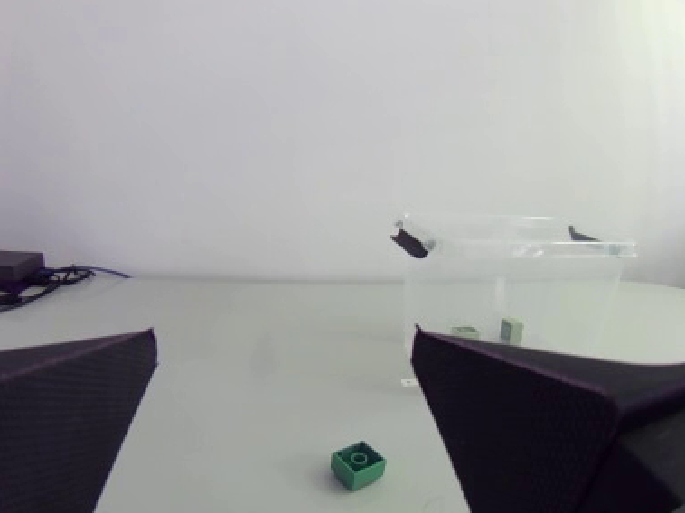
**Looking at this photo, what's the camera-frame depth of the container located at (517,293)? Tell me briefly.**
About 422 millimeters.

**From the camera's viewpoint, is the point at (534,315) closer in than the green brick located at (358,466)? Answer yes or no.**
no

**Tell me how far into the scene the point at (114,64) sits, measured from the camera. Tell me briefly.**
662 millimeters from the camera.

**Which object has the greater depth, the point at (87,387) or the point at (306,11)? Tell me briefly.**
Farther: the point at (306,11)

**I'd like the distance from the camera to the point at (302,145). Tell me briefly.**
Looks like 759 millimeters.

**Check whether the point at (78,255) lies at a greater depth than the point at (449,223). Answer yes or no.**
yes

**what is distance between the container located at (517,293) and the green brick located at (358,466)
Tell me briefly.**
Somewhere around 251 millimeters.

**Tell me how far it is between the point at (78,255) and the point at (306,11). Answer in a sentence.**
The distance is about 698 millimeters.

